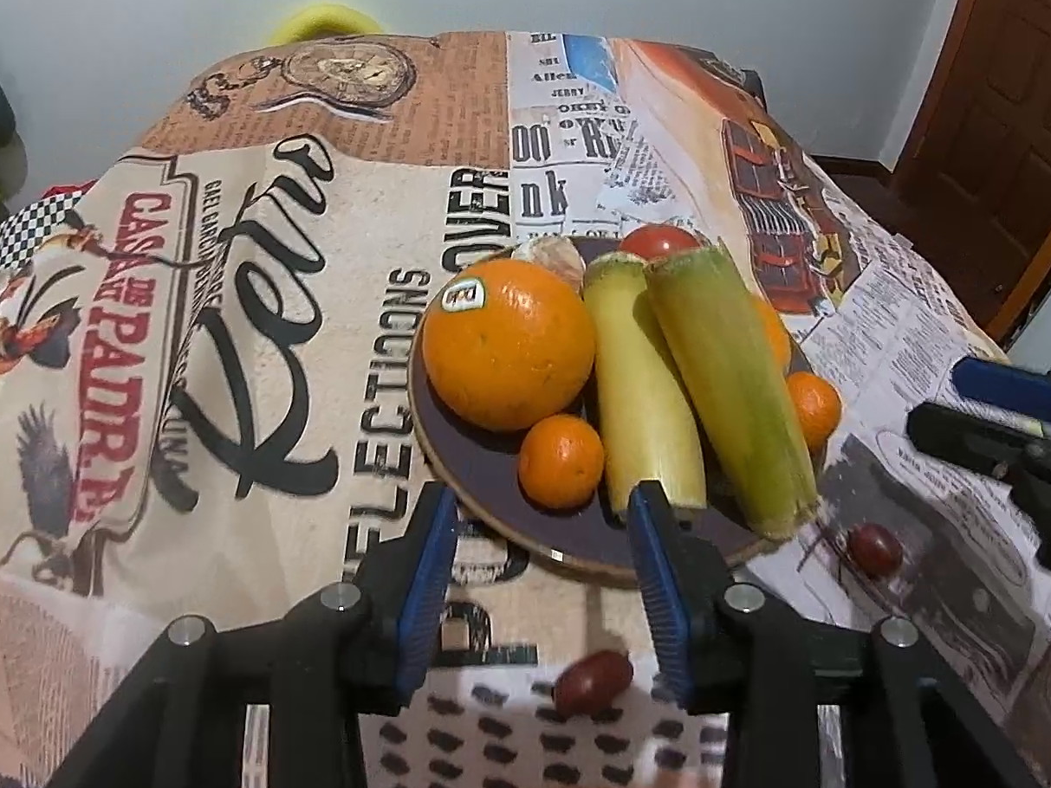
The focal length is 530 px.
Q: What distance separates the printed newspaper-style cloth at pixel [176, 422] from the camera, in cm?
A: The depth is 18.5 cm.
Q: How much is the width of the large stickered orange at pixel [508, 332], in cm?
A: Just about 6.5 cm.
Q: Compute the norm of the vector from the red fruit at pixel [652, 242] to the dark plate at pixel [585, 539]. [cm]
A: Around 14.7 cm.
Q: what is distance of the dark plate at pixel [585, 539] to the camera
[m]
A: Approximately 0.186 m.
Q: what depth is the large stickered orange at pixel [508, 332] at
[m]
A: That's 0.188 m.
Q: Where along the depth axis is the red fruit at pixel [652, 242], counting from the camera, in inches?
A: About 10.1 in.
